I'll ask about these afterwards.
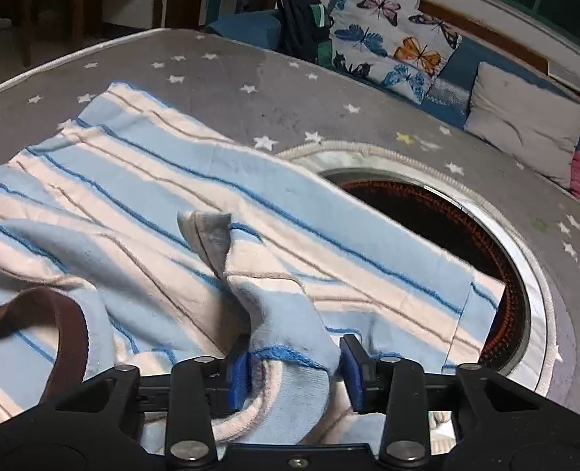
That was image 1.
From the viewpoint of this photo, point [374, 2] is 1.47 metres away.
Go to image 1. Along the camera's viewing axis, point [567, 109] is 1.31 metres out.
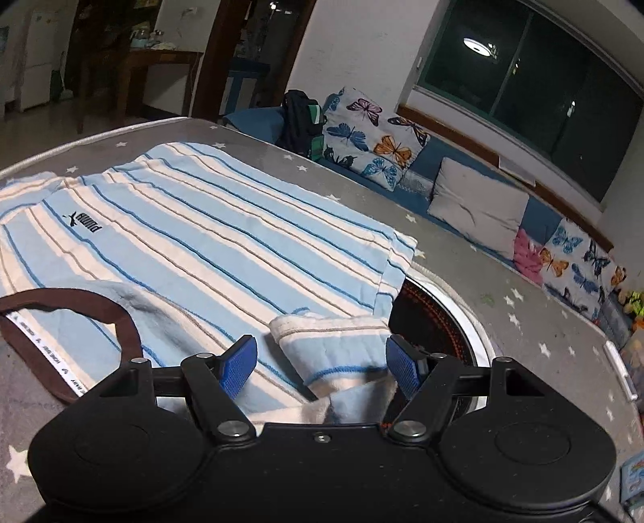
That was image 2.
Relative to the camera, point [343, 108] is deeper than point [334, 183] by 1.07 metres.
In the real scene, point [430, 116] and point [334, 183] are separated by 1.90 metres, point to point.
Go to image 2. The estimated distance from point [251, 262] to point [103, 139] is 0.43 metres.
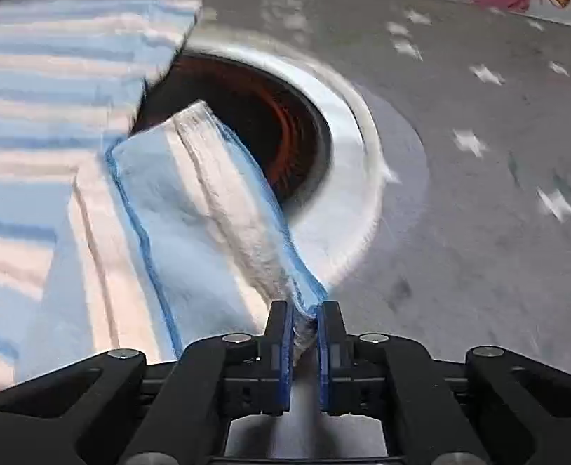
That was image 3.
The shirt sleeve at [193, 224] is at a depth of 0.21 metres.
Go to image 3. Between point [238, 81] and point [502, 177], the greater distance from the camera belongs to point [238, 81].
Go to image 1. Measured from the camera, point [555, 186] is 0.48 metres away.
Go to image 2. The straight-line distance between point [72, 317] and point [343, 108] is 1.76 metres.
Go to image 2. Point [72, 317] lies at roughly 0.17 metres from the camera.
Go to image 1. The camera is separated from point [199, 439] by 0.06 metres.
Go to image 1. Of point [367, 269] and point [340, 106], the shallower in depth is point [367, 269].
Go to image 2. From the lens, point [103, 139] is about 0.41 metres away.
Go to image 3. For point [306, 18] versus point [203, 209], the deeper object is point [306, 18].
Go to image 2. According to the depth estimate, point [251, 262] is 0.28 metres from the camera.
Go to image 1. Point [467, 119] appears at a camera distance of 1.48 metres.
